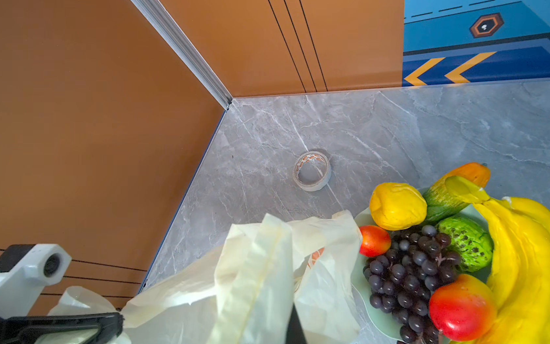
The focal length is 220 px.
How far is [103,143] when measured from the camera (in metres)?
0.572

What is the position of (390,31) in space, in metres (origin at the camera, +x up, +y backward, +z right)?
(0.286, -0.469, 0.250)

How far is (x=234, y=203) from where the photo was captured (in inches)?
24.59

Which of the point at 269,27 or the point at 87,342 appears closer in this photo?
the point at 87,342

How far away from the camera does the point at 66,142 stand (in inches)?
20.14

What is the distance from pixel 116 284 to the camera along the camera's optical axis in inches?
25.17

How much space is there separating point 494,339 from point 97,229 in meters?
0.778

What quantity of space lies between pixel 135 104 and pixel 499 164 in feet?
2.778

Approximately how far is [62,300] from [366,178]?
0.501 m

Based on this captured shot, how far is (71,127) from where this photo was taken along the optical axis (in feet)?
1.690

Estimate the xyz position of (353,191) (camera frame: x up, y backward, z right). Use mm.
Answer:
(-39, -490, 176)

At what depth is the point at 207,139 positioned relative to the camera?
33.29 inches

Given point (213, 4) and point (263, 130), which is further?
point (263, 130)

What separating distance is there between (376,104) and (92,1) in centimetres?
72.7

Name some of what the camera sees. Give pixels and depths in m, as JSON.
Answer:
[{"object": "pale green dish", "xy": [381, 322], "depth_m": 0.327}, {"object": "tape roll", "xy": [312, 170], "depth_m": 0.559}]

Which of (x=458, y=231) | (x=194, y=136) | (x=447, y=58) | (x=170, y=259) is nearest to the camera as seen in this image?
(x=458, y=231)

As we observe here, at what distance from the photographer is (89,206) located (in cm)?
56.4

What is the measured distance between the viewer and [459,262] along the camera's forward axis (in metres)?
0.291
